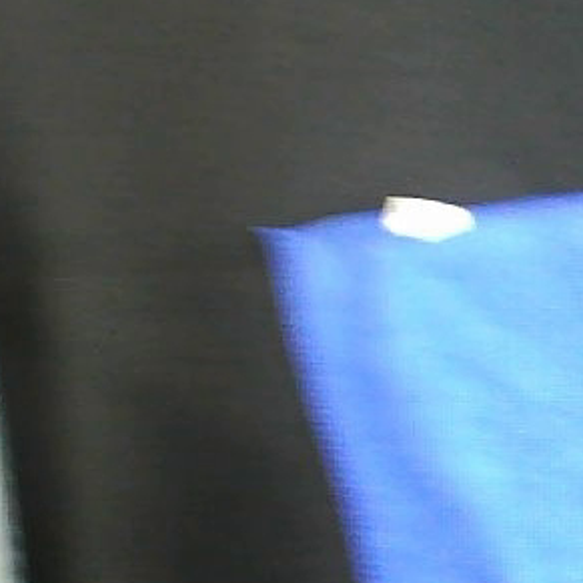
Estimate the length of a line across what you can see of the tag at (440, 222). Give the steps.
Physical size: about 4.1 cm
Edges: (382, 212), (473, 228)
Apparent size = sqrt((473 - 382)^2 + (228 - 212)^2) = 92 px
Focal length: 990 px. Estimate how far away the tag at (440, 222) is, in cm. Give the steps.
Distance from the camera = focal length * physical size / apparent size = 990 * 4.1 / 92 = 44.1 cm
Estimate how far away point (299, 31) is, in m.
0.47
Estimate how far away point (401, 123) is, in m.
0.46
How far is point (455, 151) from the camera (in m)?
0.45
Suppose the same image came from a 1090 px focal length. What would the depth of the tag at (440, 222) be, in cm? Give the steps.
Distance from the camera = focal length * physical size / apparent size = 1090 * 4.1 / 92 = 48.6 cm
